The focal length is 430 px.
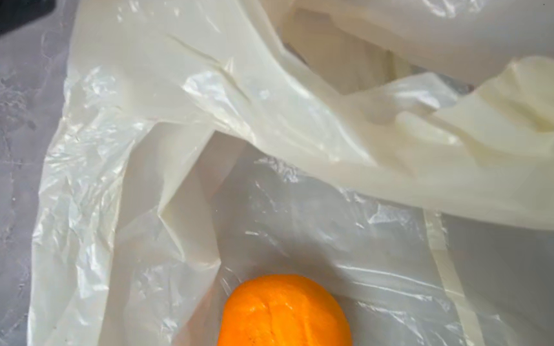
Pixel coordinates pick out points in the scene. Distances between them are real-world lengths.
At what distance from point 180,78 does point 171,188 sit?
72mm

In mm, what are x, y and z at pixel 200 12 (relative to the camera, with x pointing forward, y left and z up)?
(118, 22, 41)

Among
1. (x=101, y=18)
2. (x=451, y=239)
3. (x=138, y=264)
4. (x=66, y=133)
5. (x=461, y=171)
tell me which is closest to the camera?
(x=461, y=171)

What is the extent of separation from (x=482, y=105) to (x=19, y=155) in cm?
36.3

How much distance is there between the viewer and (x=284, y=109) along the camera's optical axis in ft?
0.369

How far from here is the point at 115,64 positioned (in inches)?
5.59

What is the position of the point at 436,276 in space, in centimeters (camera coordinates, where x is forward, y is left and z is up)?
(27.2, -8.4, -5.4)

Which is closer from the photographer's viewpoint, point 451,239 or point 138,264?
point 138,264

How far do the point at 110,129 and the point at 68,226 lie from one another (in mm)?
45

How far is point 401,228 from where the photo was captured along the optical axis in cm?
28.2

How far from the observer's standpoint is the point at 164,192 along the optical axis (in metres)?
0.191

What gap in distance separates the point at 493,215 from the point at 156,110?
3.86 inches

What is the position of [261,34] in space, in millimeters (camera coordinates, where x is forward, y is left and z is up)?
(107, 5, 31)

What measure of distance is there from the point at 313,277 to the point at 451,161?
181 mm

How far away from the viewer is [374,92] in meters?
0.125

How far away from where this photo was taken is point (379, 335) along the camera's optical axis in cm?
27.1

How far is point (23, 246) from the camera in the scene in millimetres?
327

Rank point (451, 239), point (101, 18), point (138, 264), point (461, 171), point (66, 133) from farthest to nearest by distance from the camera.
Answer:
point (451, 239) > point (138, 264) > point (66, 133) > point (101, 18) > point (461, 171)

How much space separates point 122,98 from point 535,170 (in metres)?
0.120

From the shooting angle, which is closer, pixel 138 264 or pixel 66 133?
pixel 66 133

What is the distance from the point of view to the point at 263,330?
0.766 ft

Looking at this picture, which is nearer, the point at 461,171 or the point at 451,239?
the point at 461,171

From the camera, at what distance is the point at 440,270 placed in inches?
10.72
